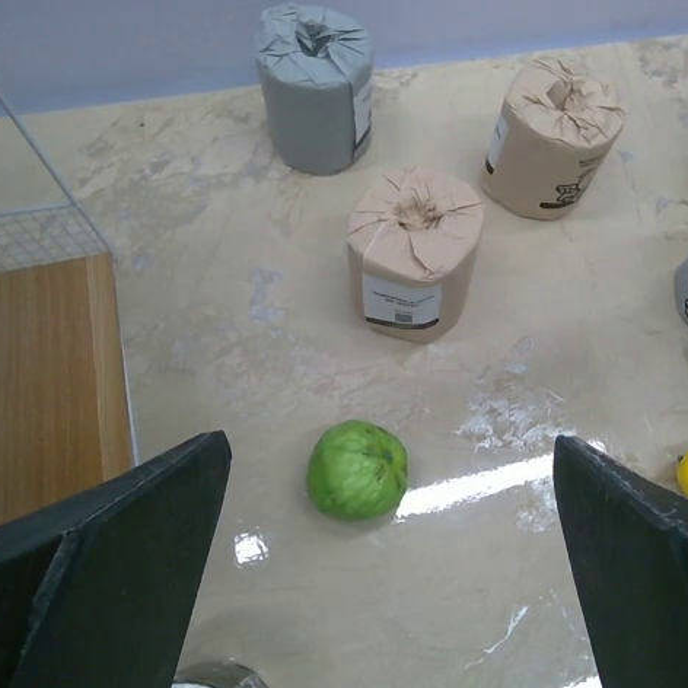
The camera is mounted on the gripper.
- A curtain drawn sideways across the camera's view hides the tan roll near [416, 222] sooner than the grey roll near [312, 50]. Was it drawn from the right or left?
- right
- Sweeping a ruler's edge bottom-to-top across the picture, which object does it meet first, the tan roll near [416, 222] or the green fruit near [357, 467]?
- the green fruit
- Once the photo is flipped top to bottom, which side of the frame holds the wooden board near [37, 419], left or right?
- left
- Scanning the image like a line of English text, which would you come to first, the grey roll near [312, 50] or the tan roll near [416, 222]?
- the grey roll
